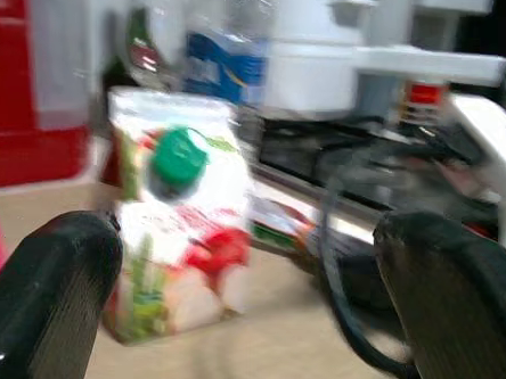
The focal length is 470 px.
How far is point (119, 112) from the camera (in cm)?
21.6
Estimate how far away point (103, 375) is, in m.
0.195
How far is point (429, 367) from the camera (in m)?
0.083
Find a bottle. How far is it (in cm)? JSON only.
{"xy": [230, 7], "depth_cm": 31.5}
